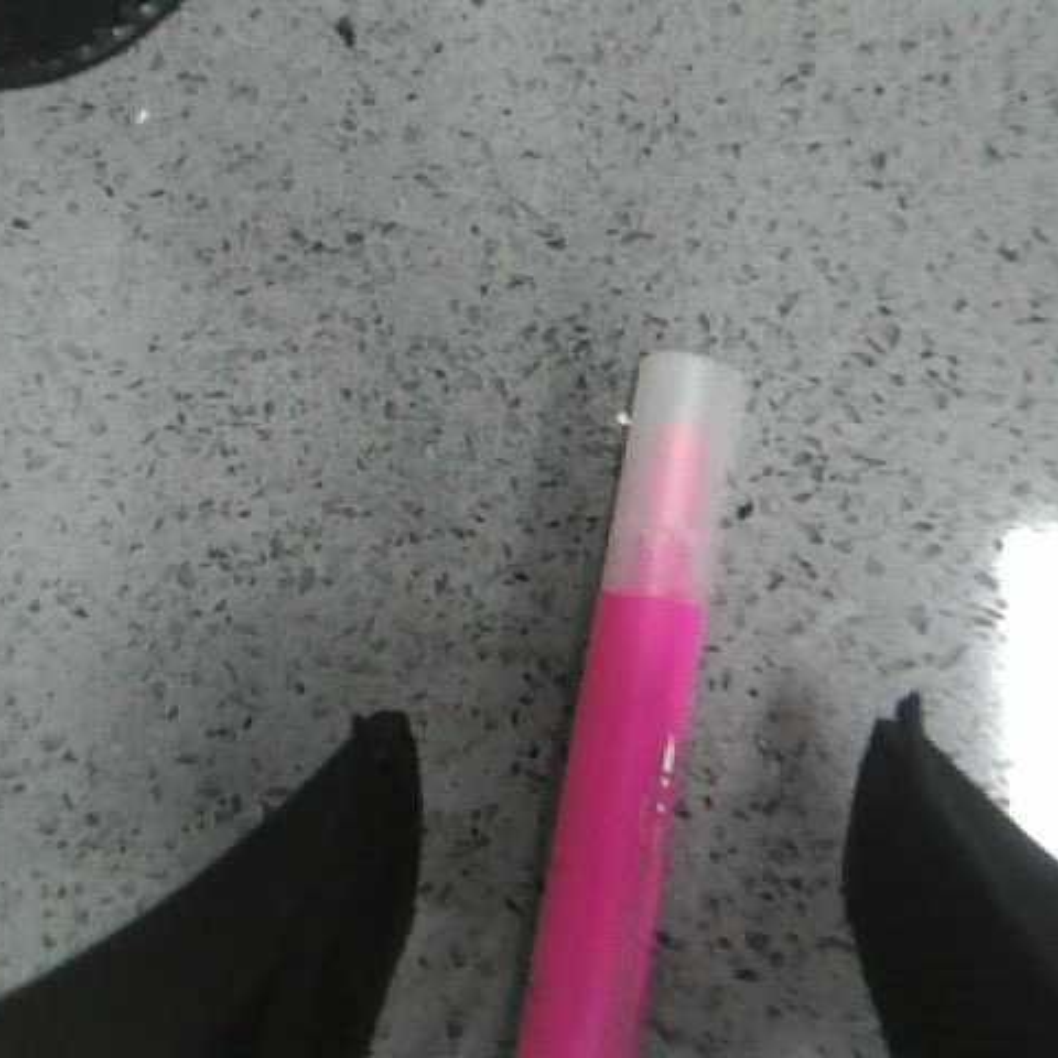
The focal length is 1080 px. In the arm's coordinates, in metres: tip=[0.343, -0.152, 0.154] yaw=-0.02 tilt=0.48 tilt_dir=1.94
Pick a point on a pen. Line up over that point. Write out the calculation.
Pen: pixel (644, 662)
Going straight down, the gripper lands at: (676, 749)
Offset right in the image ≈ -0.004 m
Offset up in the image ≈ 0.011 m
Image right, in the arm's axes = (cos(yaw), sin(yaw)) = (cos(-0.02), sin(-0.02)) = (1.000, -0.020)
Image up, in the arm's axes = (-sin(yaw), cos(yaw)) = (0.020, 1.000)
Move = offset right · image right + offset up · image up = -0.004 · (1.000, -0.020) + 0.011 · (0.020, 1.000) = (-0.004, 0.011) m
Target = tip + move = (0.343, -0.152) + (-0.004, 0.011) = (0.339, -0.141) m
Distance to move = √((-0.004)² + 0.011²) = 0.012 m
Lined up already (within 0.02 m)? 0.012 < 0.02, so yes
